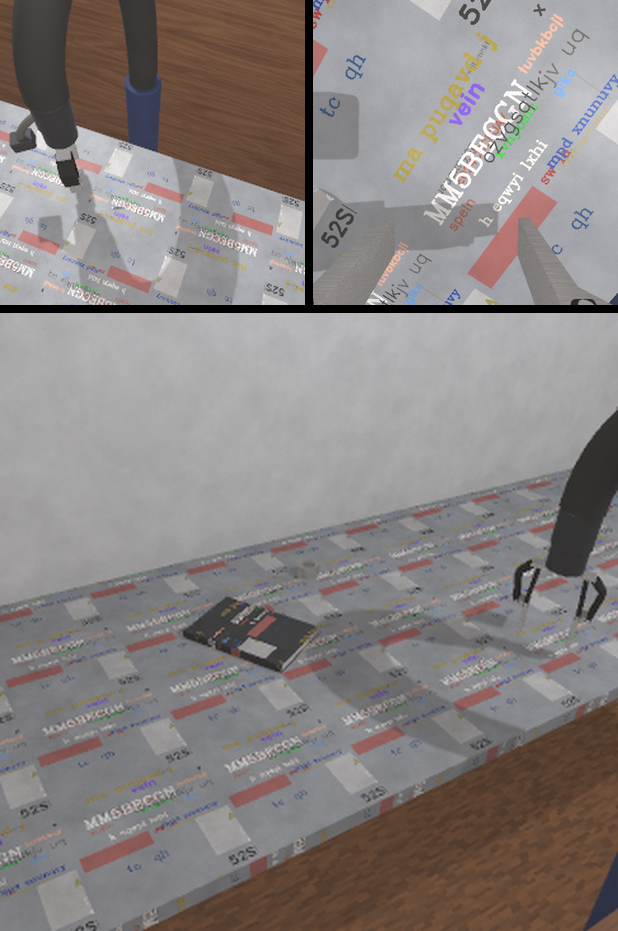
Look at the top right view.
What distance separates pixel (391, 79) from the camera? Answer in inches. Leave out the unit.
5.1
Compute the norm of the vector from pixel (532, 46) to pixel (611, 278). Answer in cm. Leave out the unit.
16.8
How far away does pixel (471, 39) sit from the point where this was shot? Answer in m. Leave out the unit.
0.123
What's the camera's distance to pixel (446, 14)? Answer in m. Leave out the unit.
0.122
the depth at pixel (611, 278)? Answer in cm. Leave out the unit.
14.4
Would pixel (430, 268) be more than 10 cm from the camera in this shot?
yep
